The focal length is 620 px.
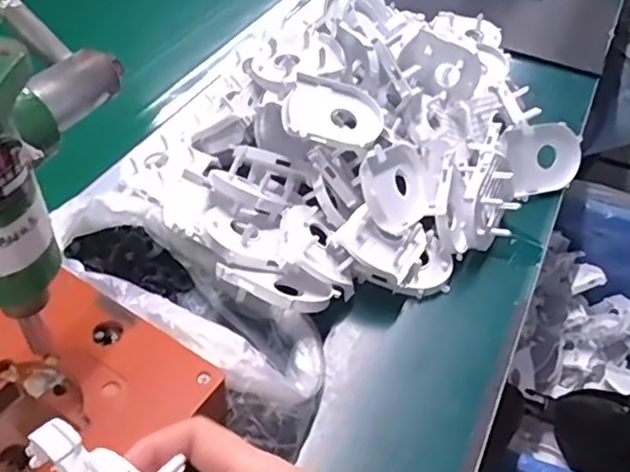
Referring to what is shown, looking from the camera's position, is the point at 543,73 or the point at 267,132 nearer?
the point at 267,132

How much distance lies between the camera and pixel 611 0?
883mm

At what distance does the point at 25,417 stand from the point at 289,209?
9.37 inches

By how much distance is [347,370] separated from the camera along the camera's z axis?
45.1cm

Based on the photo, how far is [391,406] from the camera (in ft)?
1.416

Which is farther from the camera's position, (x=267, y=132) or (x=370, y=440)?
(x=267, y=132)

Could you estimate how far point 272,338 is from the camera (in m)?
0.463

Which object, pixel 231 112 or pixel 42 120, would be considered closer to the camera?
pixel 42 120

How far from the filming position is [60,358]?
36.8 centimetres

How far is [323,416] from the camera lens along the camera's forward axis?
432 mm

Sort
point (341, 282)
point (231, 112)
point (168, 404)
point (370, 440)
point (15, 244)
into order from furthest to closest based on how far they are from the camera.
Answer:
point (231, 112)
point (341, 282)
point (370, 440)
point (168, 404)
point (15, 244)

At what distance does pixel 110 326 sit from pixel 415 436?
0.695 feet

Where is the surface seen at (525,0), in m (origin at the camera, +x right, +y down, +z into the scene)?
(0.303, -0.338, 0.867)

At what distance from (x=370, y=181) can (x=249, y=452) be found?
0.263m

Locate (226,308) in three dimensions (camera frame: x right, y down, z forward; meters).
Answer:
(-0.067, 0.055, 0.474)

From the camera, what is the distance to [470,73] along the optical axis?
0.580 metres

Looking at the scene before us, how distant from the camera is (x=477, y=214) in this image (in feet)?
1.657

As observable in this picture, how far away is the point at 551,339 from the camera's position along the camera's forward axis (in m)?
0.769

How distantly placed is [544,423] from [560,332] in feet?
0.480

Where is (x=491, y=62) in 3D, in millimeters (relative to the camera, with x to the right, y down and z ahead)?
(189, -185, 649)

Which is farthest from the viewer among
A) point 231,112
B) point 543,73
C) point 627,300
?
point 627,300

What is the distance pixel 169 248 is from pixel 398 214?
185 mm

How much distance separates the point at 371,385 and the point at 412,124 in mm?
246
